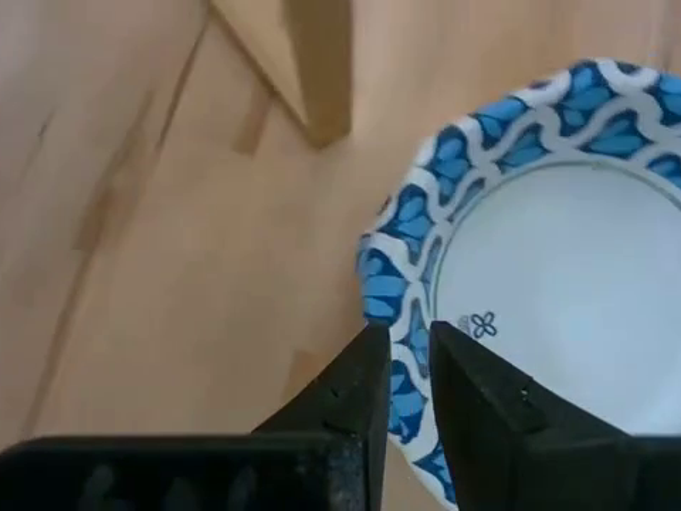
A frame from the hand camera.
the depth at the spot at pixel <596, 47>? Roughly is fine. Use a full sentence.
The spot at pixel <596, 47> is at a depth of 0.24 metres.
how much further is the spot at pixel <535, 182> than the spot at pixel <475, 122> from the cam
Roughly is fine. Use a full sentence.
The spot at pixel <535, 182> is farther from the camera than the spot at pixel <475, 122> by 0.04 metres.
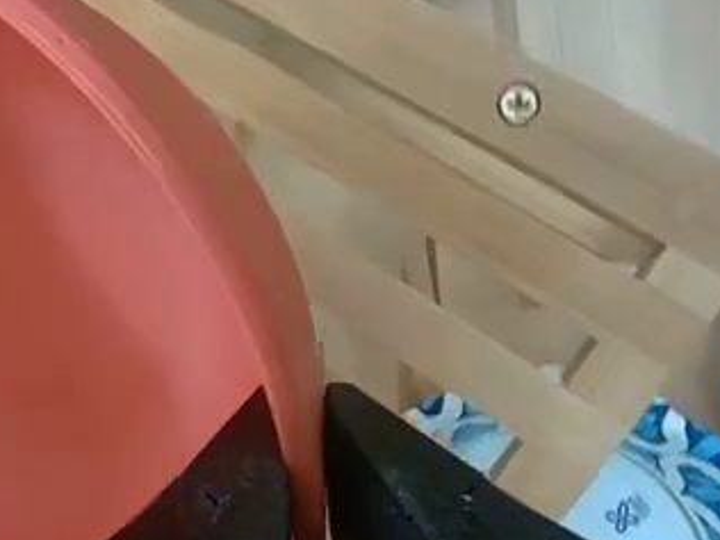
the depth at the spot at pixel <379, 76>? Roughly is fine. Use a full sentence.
The spot at pixel <379, 76> is at a depth of 0.18 metres.
